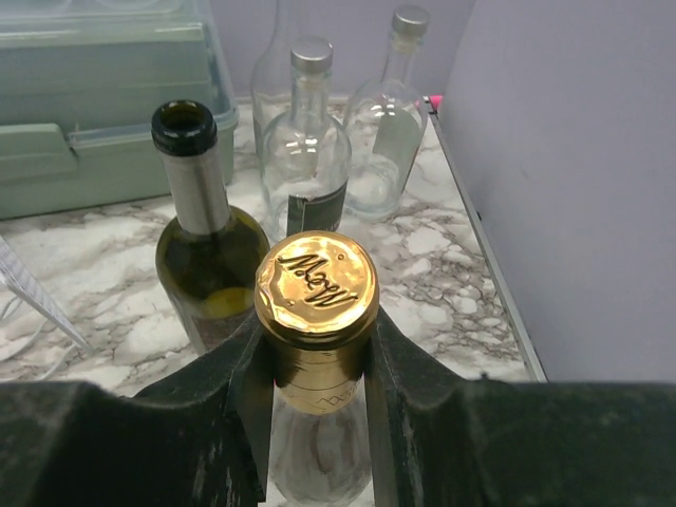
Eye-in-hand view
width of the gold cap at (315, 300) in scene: 2.9 centimeters
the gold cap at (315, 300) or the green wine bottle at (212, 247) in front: the gold cap
